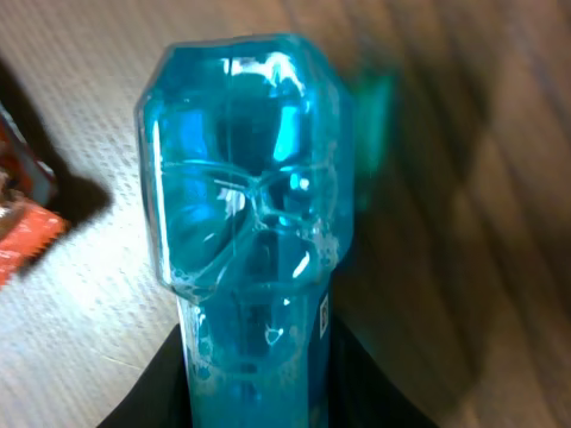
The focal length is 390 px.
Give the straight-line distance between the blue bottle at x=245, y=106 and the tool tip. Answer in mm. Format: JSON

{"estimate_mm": 62}

